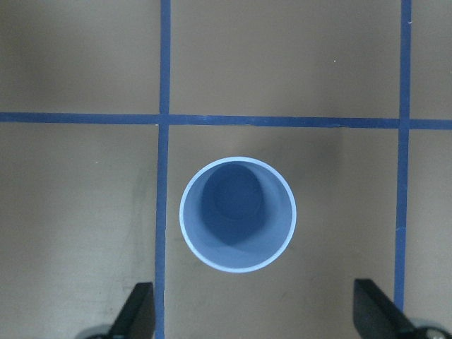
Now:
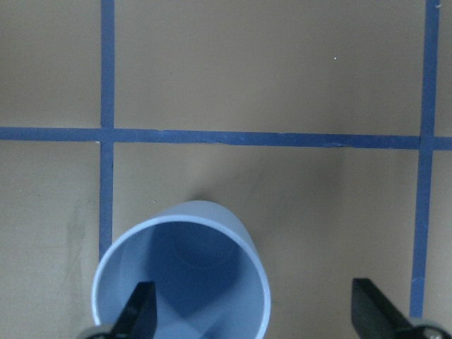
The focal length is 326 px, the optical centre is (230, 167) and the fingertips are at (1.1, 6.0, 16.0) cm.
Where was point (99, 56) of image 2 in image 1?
[158, 58]
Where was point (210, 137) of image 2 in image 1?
[242, 120]
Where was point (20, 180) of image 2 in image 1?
[96, 154]
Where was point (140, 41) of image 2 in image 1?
[189, 45]
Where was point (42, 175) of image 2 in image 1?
[112, 150]
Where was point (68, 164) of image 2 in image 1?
[134, 142]
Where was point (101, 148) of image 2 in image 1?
[159, 130]
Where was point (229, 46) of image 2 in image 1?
[256, 49]
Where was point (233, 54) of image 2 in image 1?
[259, 55]
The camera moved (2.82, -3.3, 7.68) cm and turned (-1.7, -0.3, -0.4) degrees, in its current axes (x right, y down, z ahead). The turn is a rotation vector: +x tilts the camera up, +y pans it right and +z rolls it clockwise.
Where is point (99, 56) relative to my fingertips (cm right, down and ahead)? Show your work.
Same point in image 1: (158, 58)
Lens distortion: small
With the camera's turn undone = (158, 58) rotated by (1.7, 0.3, 0.4) degrees = (160, 47)
Disparity in x = 160 - 99 = 61 px
Pixels from centre = 160 - 230 = -70 px
Depth = (focal length · move right - pixels from centre · move ahead) / disparity = (326 · 2.82 - (-70) · 7.68) / 61 = (919.32 - (-537.6)) / 61 = 1456.92 / 61 = 23.9 cm
Right of the camera = (x - centre x) · depth / focal length = (99 - 230) · 23.9 / 326 = -9.6 cm
Down from the camera = (y - centre y) · depth / focal length = (56 - 167) · 23.9 / 326 = -8.1 cm
Offset = (right, down, depth) - fingertips = (-9.6, -8.1, 23.9) - (1.1, 6.0, 16.0) = (-10.7, -14.1, 7.9) cm
Between the fingers? no
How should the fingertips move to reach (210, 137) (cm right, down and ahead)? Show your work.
Same point in image 1: (242, 120)
Lens distortion: small
With the camera's turn undone = (242, 120) rotated by (1.7, 0.3, 0.4) degrees = (244, 110)
Disparity in x = 244 - 210 = 34 px
Pixels from centre = 244 - 230 = 14 px
Depth = (focal length · move right - pixels from centre · move ahead) / disparity = (326 · 2.82 - 14 · 7.68) / 34 = (919.32 - 107.52) / 34 = 811.8 / 34 = 23.9 cm
Right of the camera = (x - centre x) · depth / focal length = (210 - 230) · 23.9 / 326 = -1.5 cm
Down from the camera = (y - centre y) · depth / focal length = (137 - 167) · 23.9 / 326 = -2.2 cm
Offset = (right, down, depth) - fingertips = (-1.5, -2.2, 23.9) - (1.1, 6.0, 16.0) = (-2.6, -8.2, 7.9) cm
Between the fingers? no
